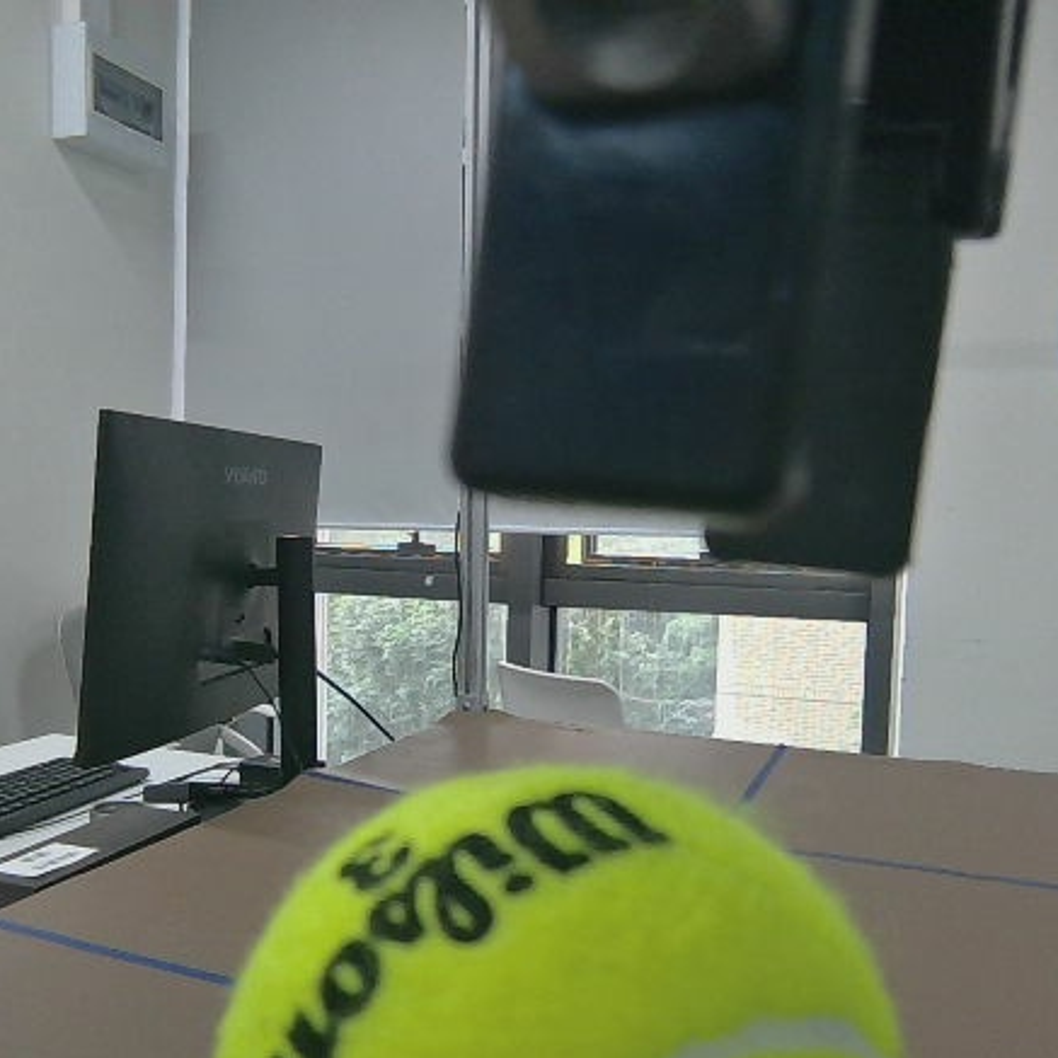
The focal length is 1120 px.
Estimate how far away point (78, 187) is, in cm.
249.7
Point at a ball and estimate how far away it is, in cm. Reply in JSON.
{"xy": [545, 962], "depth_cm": 10.8}
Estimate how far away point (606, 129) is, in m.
0.095
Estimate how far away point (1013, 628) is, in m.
2.232
